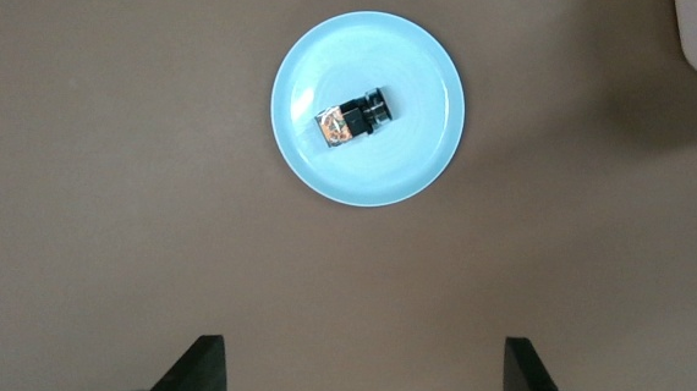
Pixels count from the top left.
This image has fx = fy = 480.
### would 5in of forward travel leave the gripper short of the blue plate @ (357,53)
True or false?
true

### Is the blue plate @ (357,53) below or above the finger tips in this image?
above

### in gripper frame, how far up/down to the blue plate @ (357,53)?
up: 6.4in

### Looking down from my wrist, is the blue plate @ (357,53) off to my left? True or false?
true

